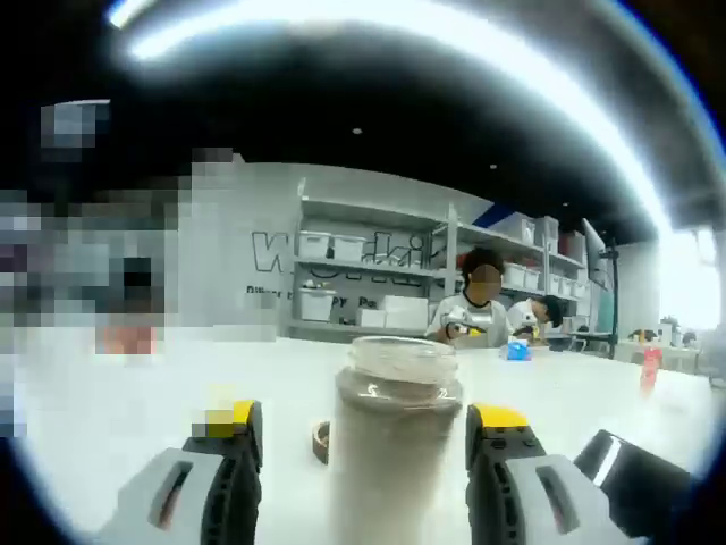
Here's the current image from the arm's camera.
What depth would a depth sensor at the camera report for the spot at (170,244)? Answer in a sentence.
As far as I can tell, the spot at (170,244) is 2.11 meters from the camera.
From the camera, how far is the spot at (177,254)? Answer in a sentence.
In this image, the depth of the spot at (177,254) is roughly 2.14 meters.
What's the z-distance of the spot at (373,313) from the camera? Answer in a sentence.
The spot at (373,313) lies at roughly 2.20 meters from the camera.
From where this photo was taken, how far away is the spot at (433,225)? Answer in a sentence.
The distance between the camera and the spot at (433,225) comes out to 2.42 meters.
